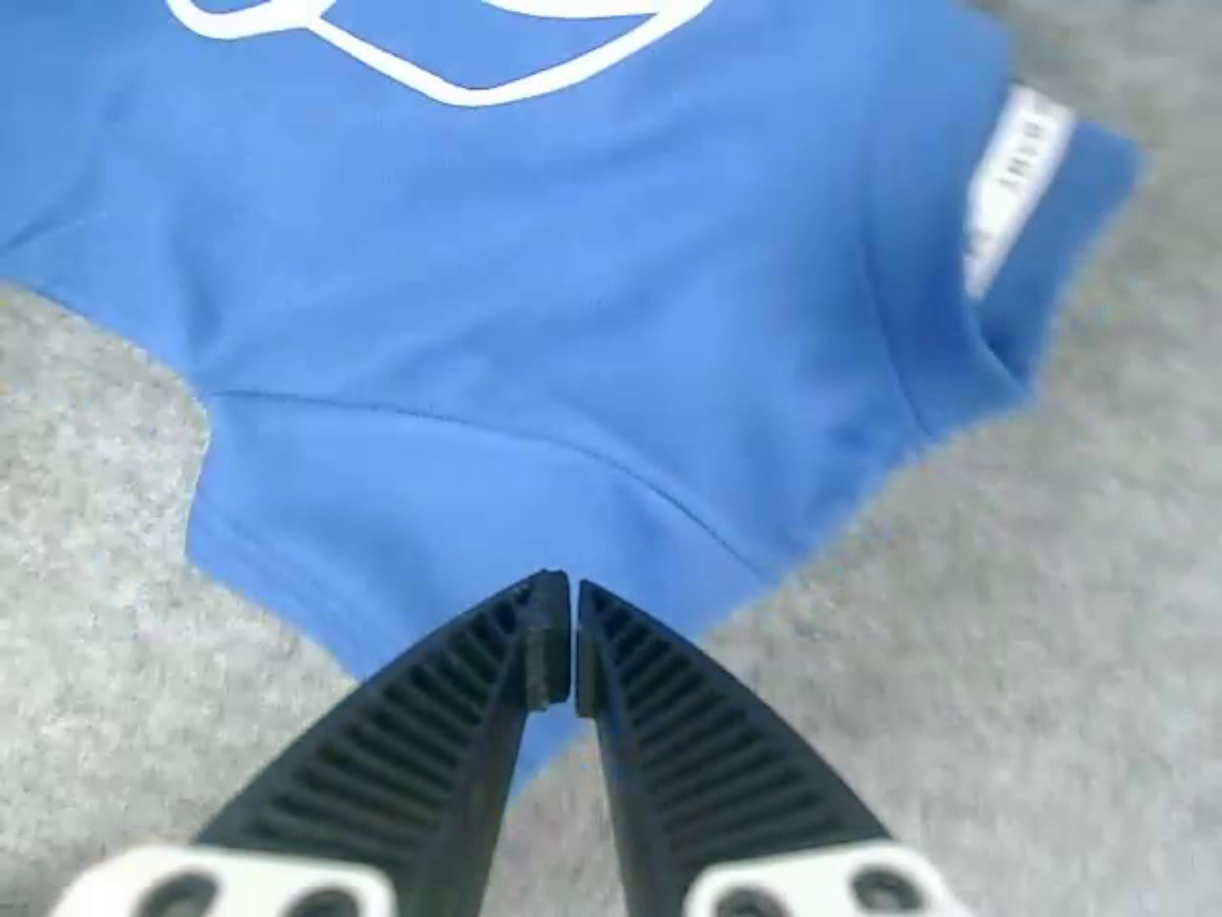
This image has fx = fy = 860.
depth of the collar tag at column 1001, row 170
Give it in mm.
The camera is 188 mm from the collar tag at column 1001, row 170.
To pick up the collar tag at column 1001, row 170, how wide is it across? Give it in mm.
I'd say 15 mm.
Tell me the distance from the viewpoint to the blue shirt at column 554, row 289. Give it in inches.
That's 8 in.
